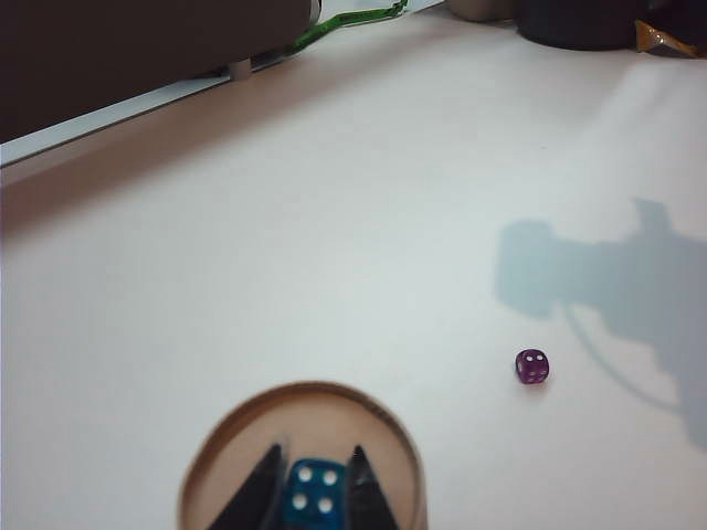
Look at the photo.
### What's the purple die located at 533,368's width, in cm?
About 1.5cm

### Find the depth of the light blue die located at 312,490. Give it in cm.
About 9.6cm

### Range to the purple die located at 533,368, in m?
About 0.232m

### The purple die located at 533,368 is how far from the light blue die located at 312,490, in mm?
About 162mm

